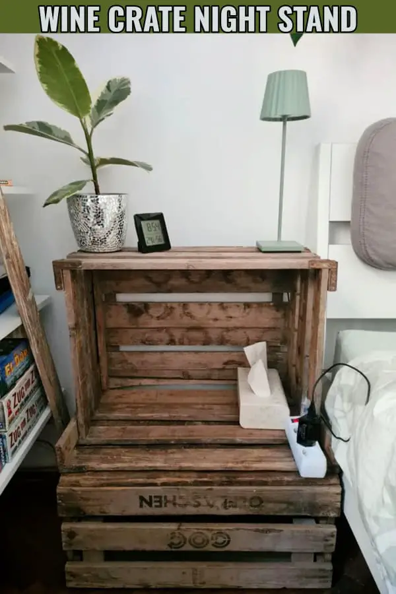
In this image, is the stacked wooden crate at <186, 422> narrower than 0.7 feet?
no
